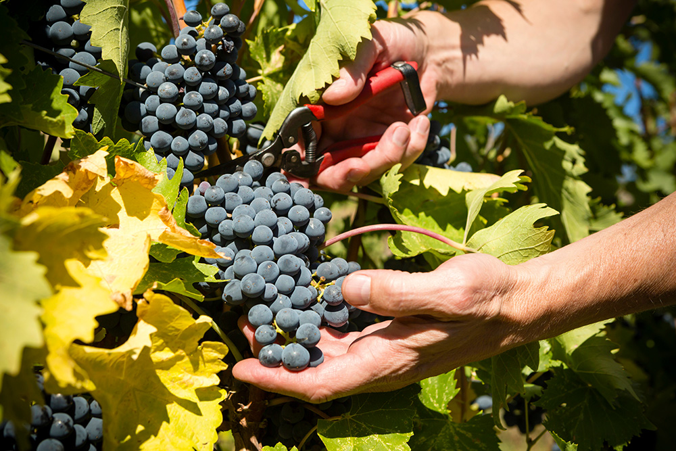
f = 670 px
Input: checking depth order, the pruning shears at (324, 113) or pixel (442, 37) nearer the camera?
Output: The pruning shears at (324, 113).
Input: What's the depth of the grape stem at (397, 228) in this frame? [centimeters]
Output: 46.4 centimetres.
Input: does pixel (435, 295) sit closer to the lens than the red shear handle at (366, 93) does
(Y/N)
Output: Y.
